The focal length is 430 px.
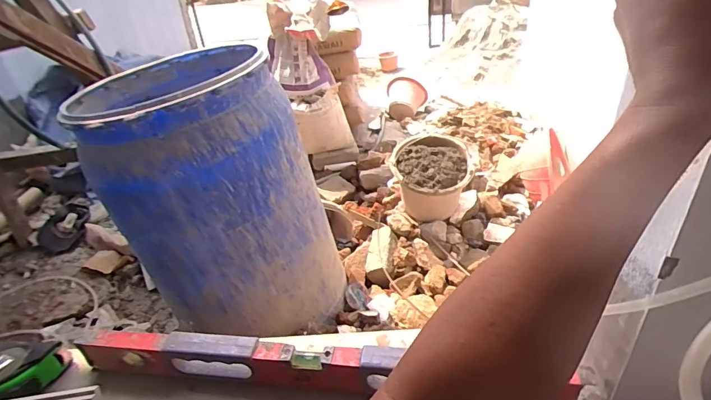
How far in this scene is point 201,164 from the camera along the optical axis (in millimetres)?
784

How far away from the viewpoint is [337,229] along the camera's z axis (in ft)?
5.288

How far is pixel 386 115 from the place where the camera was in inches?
96.89

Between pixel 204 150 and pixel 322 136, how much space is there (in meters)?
1.107

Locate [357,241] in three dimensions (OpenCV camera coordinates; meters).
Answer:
(0.007, 0.150, 1.554)

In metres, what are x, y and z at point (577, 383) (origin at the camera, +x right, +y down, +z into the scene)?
(0.220, 0.182, 0.424)

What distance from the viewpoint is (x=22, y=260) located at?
1.415 metres

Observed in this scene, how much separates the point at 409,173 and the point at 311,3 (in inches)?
33.35

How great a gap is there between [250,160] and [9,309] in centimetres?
106.2

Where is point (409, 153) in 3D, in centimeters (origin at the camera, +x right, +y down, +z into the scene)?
(17.4, -15.0, 139.0)

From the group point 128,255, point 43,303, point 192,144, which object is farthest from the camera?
point 128,255

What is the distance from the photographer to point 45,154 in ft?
4.288

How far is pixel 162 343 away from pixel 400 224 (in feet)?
3.216

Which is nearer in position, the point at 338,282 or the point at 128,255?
the point at 338,282

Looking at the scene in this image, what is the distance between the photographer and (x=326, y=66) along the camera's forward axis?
1.882m

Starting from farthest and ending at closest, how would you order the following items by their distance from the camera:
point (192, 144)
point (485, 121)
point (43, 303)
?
point (485, 121) > point (43, 303) > point (192, 144)

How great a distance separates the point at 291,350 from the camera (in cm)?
47.9

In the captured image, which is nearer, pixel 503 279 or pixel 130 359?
pixel 503 279

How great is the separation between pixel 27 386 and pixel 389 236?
100.1 centimetres

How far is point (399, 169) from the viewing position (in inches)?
53.17

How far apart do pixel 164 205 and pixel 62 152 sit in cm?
77.5

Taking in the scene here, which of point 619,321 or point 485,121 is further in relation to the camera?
point 485,121

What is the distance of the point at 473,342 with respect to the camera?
246mm
